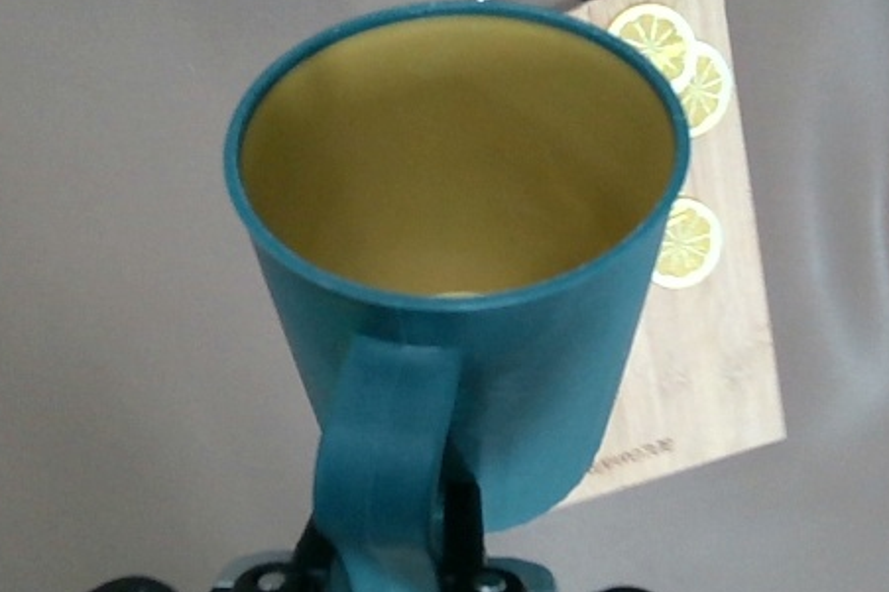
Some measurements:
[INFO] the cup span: 11 cm
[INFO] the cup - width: 7 cm
